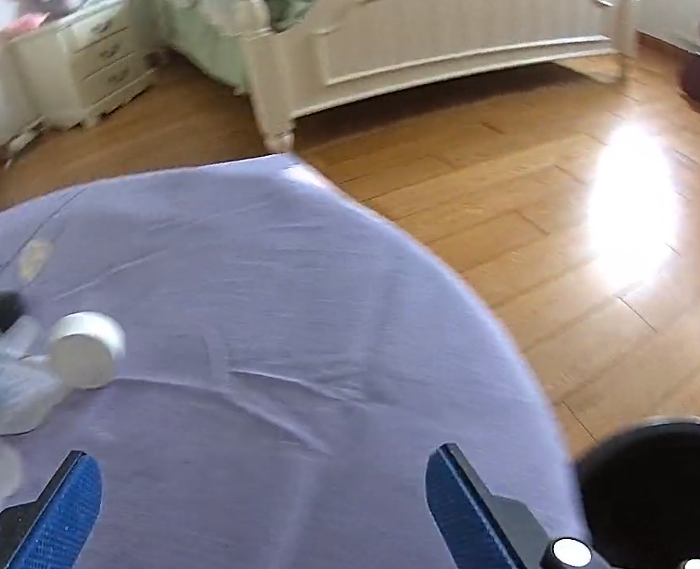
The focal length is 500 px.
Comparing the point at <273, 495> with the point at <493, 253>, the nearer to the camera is the point at <273, 495>.
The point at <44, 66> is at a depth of 199 centimeters.
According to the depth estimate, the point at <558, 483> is 16 centimeters from the camera.
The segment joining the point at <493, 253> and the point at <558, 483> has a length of 102 centimeters.
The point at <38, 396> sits 21 centimeters from the camera.
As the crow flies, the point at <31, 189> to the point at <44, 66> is 78 centimeters.
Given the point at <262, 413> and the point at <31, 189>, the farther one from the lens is the point at <31, 189>.
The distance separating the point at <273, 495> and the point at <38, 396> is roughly 14 centimeters.
